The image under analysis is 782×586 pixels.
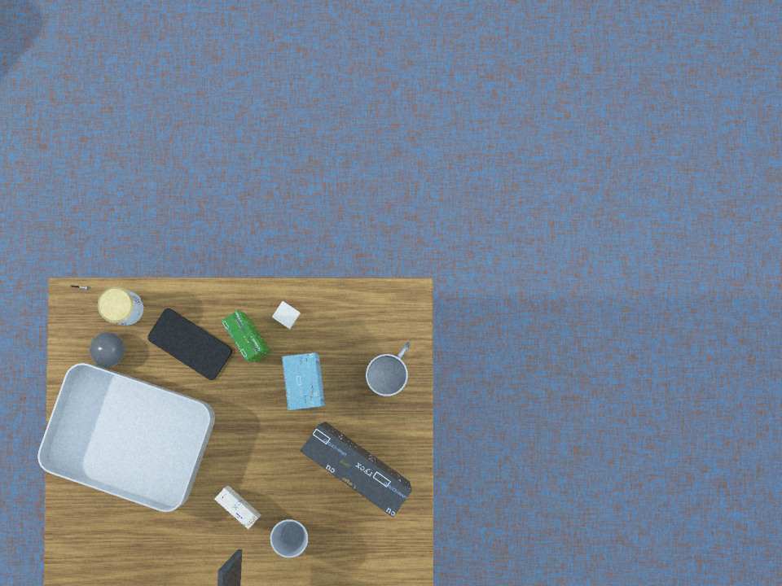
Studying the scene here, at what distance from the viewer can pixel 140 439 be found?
2822mm

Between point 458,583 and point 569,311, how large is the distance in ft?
2.274

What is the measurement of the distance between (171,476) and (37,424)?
2.661 ft

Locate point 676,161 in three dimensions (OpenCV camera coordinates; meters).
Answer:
(0.683, -0.315, 3.557)

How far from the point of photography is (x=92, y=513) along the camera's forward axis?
9.236ft

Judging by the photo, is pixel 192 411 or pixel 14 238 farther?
pixel 14 238

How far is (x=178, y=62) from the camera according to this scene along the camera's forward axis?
3.570 metres

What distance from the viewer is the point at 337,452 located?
8.365 ft

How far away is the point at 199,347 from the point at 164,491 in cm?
28.1

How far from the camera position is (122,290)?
8.931ft

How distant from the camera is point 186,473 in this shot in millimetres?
2818

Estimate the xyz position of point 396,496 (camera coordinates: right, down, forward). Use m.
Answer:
(0.009, 0.348, 2.545)

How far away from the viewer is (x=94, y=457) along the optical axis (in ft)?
9.249

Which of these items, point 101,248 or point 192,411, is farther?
point 101,248

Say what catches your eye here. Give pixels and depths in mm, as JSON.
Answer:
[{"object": "bin", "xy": [126, 437], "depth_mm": 2822}, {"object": "box", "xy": [303, 381], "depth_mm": 2665}]

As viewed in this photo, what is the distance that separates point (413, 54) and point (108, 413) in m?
1.246

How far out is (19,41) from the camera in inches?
140.65
